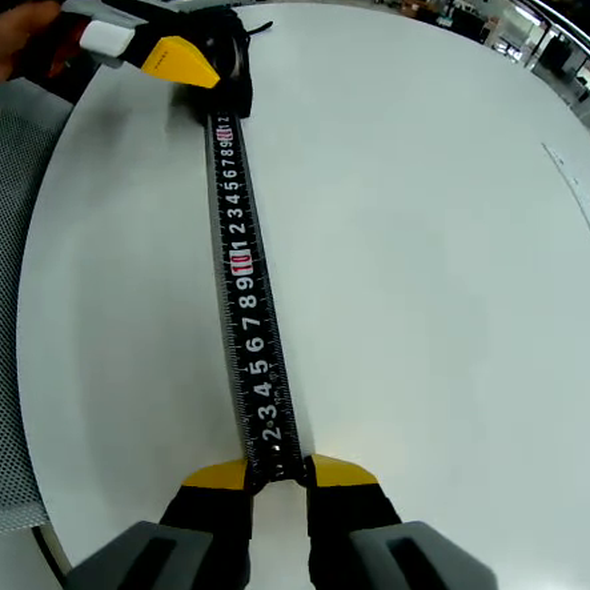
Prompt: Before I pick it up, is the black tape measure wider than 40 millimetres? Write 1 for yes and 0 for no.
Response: 0

